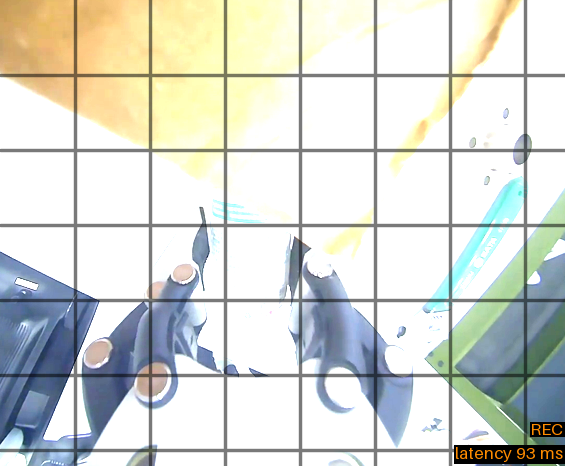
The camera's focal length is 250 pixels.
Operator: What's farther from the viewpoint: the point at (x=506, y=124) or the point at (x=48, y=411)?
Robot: the point at (x=48, y=411)
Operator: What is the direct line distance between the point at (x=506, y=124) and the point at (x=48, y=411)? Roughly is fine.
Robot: 0.77 meters
